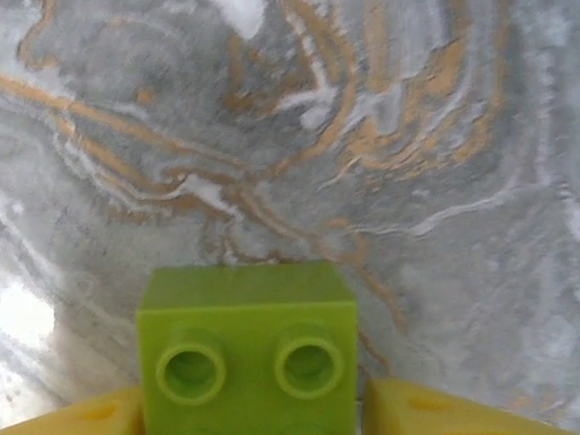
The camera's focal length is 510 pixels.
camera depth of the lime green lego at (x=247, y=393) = 7.6 cm.
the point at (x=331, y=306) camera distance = 7.5 cm.
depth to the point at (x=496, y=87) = 8.8 cm.
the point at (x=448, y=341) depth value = 9.8 cm.
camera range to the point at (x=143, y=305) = 7.4 cm.
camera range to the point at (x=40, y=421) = 7.4 cm.
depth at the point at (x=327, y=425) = 7.9 cm.
